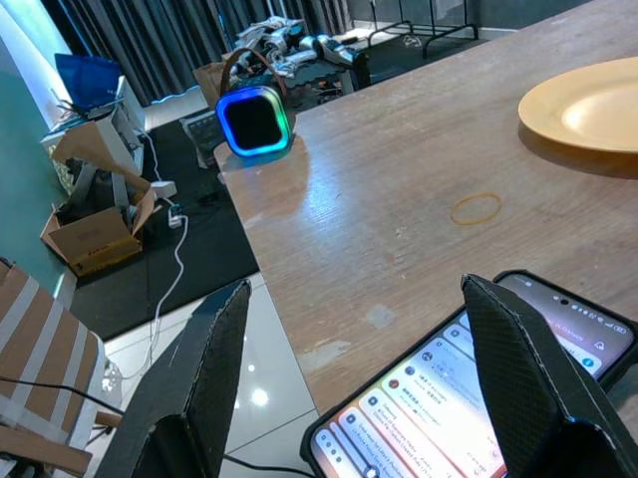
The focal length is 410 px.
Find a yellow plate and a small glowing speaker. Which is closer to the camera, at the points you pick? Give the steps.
Yellow plate: at (585, 109), depth ≈ 38.8 cm
Small glowing speaker: at (255, 119), depth ≈ 49.2 cm
Comparison: 38.8 < 49.2
Answer: yellow plate
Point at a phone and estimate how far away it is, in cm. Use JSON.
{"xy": [417, 422], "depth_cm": 17.9}
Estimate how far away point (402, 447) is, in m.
0.172
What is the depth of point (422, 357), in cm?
20.6
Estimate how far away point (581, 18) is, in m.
0.641
